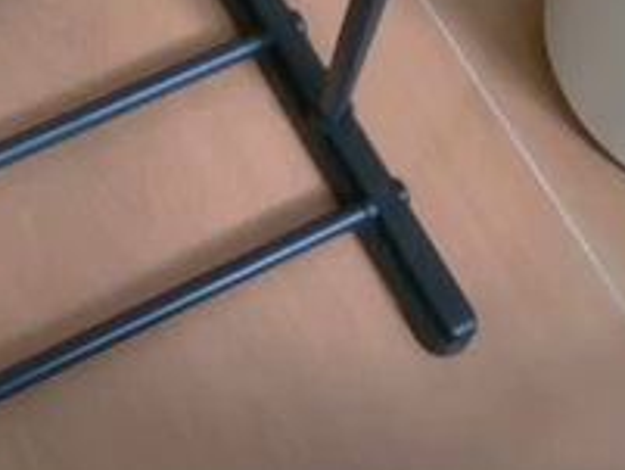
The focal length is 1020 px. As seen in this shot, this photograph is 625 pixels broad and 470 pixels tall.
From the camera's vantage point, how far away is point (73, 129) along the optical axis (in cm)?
77.5

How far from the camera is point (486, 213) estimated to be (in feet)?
2.71

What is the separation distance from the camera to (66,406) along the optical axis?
2.370ft

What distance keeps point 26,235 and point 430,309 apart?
31.1cm

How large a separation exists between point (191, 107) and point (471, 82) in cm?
23.4

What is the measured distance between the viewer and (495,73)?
871 millimetres

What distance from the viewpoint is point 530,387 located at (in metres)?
0.78

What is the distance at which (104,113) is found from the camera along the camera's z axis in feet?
2.56

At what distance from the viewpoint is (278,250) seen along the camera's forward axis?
762 mm

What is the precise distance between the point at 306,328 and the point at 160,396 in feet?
0.40

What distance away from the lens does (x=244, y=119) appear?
82.3 cm

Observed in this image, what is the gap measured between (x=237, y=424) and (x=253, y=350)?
0.189 feet

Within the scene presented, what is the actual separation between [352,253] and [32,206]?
0.25 meters

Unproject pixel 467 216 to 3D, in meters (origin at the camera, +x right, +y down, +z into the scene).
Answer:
(0.121, -0.014, 0.822)

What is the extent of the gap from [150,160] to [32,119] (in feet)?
0.33

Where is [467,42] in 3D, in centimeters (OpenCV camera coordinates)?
(12.8, -16.1, 87.8)

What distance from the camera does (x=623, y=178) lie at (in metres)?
0.85

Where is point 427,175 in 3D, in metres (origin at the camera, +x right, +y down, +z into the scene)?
(0.090, -0.047, 0.829)
